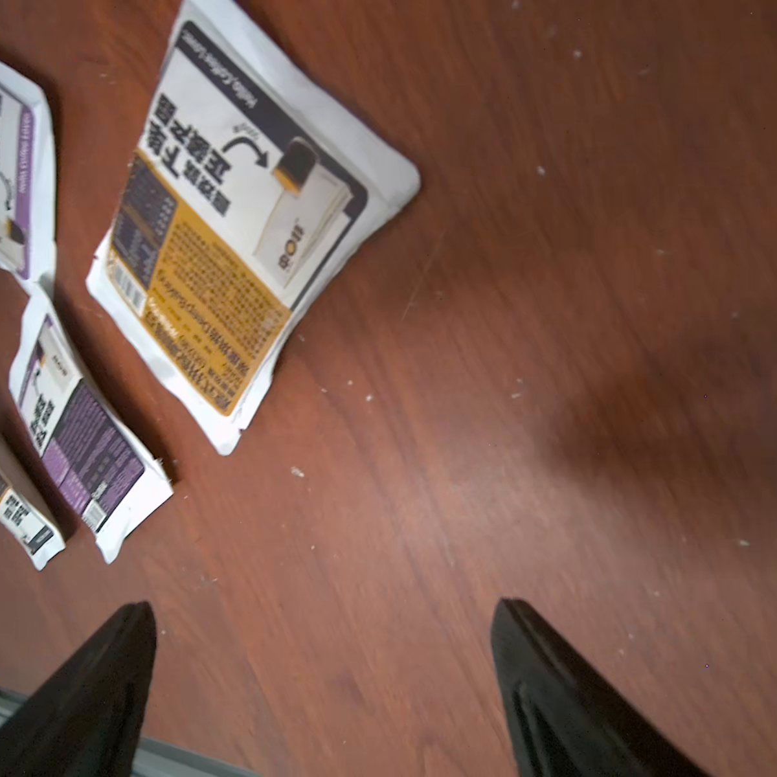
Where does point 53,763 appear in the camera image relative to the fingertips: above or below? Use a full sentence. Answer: Point 53,763 appears below the fingertips in the camera image.
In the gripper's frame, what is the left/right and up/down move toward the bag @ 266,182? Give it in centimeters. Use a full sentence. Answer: To line the gripper up with the bag @ 266,182 in its own frame, it should move 1.9 centimeters to the left and 7.9 centimeters up.
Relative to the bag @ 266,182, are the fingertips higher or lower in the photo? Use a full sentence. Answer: The fingertips are lower in the photo.
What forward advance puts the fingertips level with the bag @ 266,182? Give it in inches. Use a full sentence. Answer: The axial distance from the jaws to the bag @ 266,182 is 3.0 inches.
